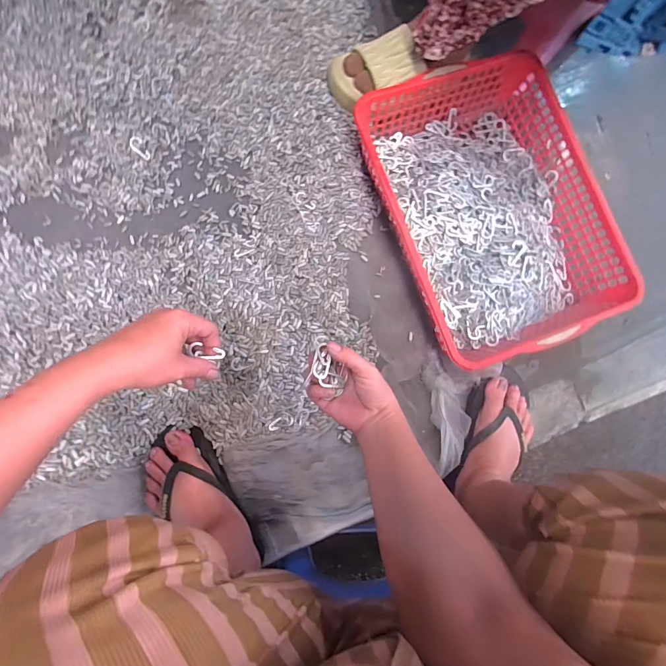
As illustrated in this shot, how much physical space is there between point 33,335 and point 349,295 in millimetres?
437

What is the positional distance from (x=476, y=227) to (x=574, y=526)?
0.421 m

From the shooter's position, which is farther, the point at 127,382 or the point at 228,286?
the point at 228,286

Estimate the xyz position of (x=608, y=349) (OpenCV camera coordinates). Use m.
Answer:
(0.442, 0.026, 0.617)

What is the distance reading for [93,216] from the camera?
578 mm

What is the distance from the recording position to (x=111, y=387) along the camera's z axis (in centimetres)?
31.4

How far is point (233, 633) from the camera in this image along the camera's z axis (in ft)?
0.794

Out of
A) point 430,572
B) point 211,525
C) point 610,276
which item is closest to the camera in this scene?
point 430,572

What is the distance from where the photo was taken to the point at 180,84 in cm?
59.0

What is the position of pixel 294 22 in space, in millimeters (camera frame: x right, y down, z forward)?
(-61, -492, 611)

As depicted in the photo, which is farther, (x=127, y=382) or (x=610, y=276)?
(x=610, y=276)

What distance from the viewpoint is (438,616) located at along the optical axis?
272 mm

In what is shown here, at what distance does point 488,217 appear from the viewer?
57.7 cm

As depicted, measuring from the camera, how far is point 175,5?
24.47 inches

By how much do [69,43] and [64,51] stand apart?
1.8cm

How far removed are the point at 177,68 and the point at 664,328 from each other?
87.8cm

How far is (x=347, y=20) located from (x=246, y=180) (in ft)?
1.064

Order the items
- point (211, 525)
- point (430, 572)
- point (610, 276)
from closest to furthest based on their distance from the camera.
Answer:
point (430, 572)
point (211, 525)
point (610, 276)

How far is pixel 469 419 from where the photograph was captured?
0.552m

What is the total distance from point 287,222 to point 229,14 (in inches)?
14.19

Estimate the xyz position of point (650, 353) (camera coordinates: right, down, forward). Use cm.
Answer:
(50.9, 3.3, 61.8)

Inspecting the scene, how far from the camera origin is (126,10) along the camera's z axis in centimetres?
61.5

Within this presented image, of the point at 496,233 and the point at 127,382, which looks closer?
the point at 127,382
